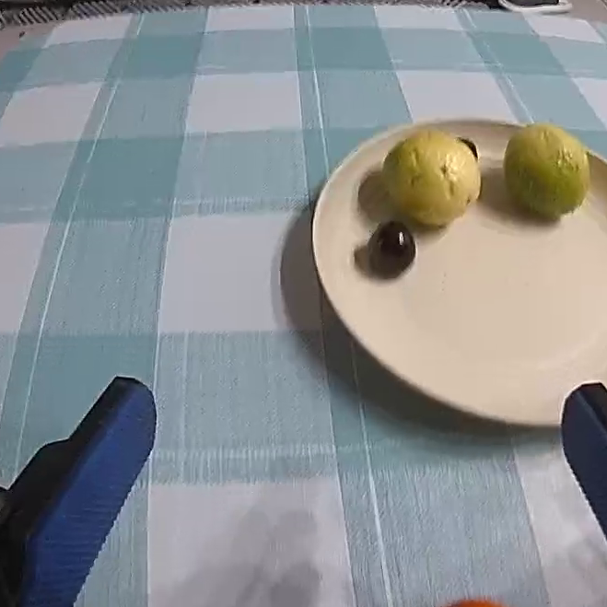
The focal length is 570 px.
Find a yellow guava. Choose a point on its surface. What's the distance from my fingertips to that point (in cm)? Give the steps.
Where the fingertips would meet: at (358, 378), depth ~ 13.1 cm
Yellow guava: at (431, 175), depth ~ 30.7 cm
Forward = object depth - fingertip depth = 30.7 - 13.1 = 17.6 cm
Right of the fingertips ~ 4.0 cm
Down from the fingertips ~ -6.5 cm
Total distance = sqrt(forward**2 + right**2 + down**2) = sqrt(17.6**2 + 4.0**2 + (-6.5)**2) = 19.2 cm
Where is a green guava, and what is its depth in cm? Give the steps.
Pixel: (546, 170)
Opposite edges: (547, 123), (547, 221)
Size in the image = 221 - 123 = 98 px
True size ~ 6.1 cm
Depth = focal length * true size / size in the image = 570 * 6.1 / 98 = 35.5 cm
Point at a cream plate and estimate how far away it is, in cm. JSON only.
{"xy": [521, 325], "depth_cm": 29.8}
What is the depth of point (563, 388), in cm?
27.1
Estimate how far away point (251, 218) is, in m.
0.343
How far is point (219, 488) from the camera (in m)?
0.228
